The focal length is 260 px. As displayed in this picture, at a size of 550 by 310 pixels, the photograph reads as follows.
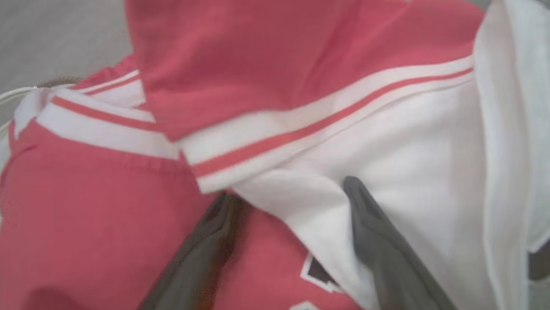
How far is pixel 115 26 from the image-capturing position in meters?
0.731

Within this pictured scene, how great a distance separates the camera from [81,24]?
2.411ft

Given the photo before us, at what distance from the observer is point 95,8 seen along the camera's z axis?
767mm

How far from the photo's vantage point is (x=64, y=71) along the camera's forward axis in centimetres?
65.7

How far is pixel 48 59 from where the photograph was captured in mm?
676
